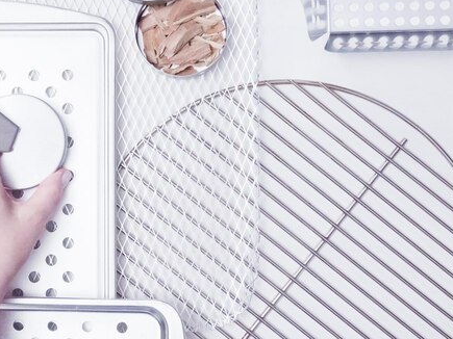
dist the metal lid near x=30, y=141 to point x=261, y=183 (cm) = 22
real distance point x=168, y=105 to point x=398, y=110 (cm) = 21
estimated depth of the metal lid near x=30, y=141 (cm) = 87
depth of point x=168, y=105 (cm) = 95
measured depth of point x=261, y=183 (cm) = 95
